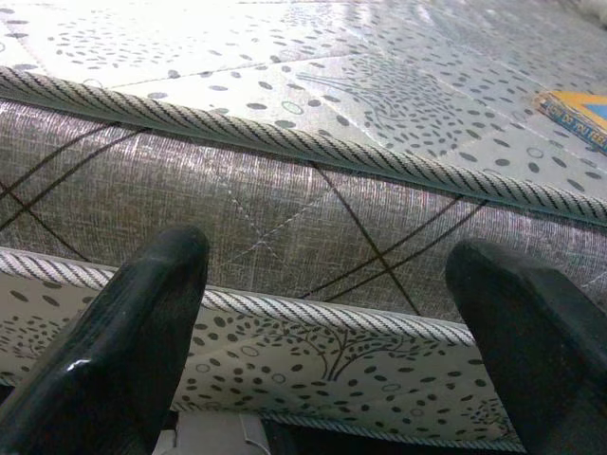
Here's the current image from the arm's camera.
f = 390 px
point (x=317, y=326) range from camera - 7.2 inches
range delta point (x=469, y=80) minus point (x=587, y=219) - 3.8 inches
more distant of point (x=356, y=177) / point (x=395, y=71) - point (x=395, y=71)
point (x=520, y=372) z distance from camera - 2.9 inches
